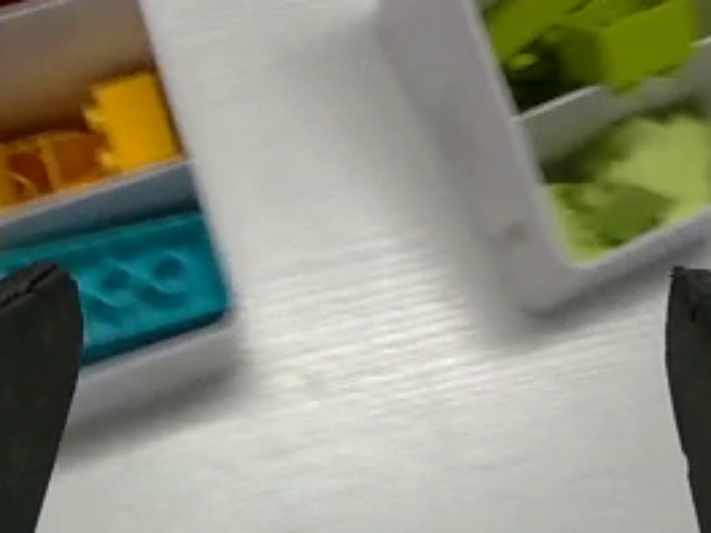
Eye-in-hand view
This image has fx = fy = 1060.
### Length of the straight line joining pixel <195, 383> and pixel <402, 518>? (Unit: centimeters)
8.7 centimeters

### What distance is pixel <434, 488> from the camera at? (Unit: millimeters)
381 millimeters

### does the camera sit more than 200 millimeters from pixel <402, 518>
yes

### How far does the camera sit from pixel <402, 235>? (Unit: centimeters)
40.5 centimeters

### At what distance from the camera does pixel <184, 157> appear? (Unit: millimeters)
320 millimeters

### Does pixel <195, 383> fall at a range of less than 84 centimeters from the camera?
yes

